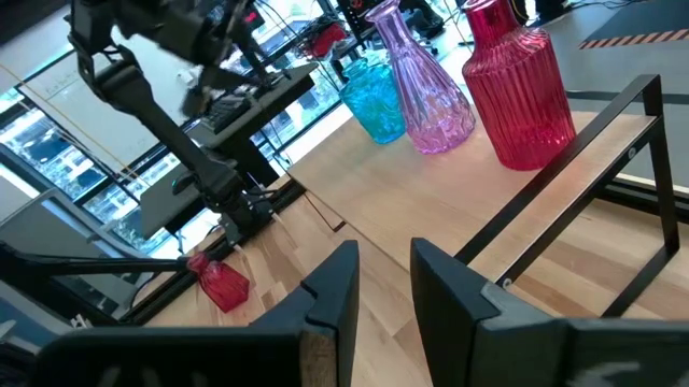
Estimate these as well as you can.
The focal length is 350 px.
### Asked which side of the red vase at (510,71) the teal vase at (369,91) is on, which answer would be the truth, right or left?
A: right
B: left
B

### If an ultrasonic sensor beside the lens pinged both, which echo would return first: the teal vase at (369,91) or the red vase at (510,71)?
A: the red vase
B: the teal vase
A

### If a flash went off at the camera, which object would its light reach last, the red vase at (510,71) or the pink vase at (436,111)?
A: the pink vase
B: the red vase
A

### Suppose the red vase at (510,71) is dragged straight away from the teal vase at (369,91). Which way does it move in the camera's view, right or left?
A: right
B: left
A

